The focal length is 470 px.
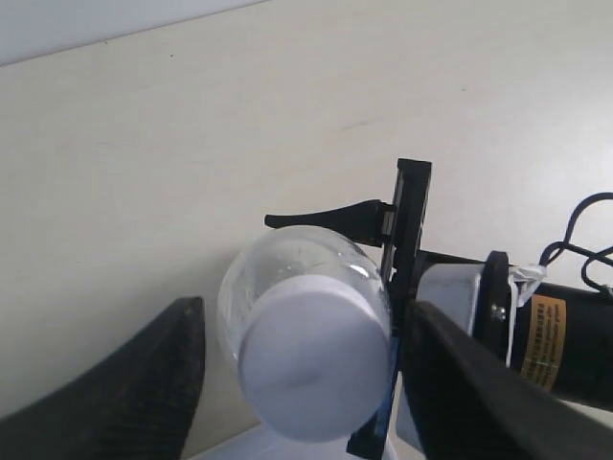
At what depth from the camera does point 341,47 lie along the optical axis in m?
0.411

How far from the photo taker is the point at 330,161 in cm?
37.7

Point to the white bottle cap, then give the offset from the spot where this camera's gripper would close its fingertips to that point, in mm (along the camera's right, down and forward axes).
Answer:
[311,359], offset (0, 4, -6)

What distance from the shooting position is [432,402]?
99mm

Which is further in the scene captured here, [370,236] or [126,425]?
[370,236]

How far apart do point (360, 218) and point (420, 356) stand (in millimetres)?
145

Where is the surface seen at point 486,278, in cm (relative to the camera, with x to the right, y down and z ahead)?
(6.5, 2.5, 17.1)

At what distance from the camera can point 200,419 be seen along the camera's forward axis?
30.5cm

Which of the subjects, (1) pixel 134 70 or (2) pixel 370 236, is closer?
(2) pixel 370 236

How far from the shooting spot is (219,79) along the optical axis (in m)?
0.377

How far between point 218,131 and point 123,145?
0.230 feet

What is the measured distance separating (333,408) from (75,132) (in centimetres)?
30.1

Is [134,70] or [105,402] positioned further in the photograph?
[134,70]

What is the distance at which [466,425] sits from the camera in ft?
0.268

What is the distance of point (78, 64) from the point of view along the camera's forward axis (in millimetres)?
355

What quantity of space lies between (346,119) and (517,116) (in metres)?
0.162

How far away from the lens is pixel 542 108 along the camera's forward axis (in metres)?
0.437

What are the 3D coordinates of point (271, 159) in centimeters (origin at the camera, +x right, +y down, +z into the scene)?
(-2.6, -3.8, 36.7)
